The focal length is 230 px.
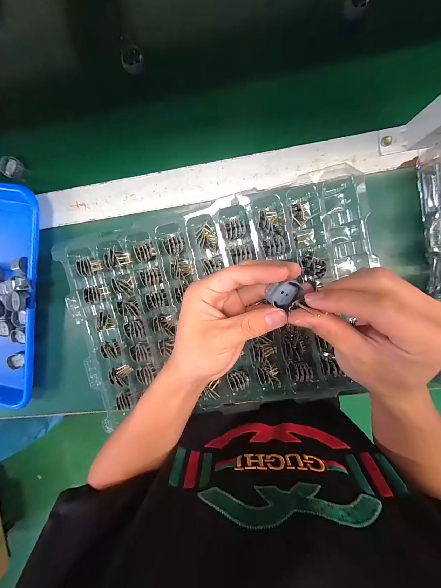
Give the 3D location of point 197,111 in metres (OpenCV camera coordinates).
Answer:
(-0.051, -0.408, 0.526)

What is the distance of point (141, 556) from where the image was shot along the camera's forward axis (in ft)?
0.657

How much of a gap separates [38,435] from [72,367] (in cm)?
93.1

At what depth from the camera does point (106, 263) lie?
1.070ft

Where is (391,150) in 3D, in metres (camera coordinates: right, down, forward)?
(0.213, -0.179, 0.292)

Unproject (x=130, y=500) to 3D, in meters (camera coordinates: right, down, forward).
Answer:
(-0.088, 0.204, 0.232)

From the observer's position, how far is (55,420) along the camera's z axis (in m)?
1.055

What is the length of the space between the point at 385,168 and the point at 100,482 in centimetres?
51.2

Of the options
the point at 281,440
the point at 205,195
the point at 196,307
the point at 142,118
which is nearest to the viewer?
the point at 196,307

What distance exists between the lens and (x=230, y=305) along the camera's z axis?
0.222 metres

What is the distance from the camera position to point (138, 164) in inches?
20.28

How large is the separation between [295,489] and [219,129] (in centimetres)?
66.0

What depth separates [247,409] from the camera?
1.050 ft

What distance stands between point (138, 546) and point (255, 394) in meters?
0.189

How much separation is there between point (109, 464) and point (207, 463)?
0.376ft

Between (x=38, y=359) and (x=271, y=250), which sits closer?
(x=271, y=250)

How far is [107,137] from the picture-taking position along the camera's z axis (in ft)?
1.535

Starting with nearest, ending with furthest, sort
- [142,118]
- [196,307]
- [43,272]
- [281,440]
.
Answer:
[196,307] → [281,440] → [43,272] → [142,118]

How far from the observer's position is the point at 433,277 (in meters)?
0.285

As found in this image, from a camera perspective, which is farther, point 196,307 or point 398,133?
point 398,133

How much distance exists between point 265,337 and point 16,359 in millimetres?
394

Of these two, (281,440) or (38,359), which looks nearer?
(281,440)

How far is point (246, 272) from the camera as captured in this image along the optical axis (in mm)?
179
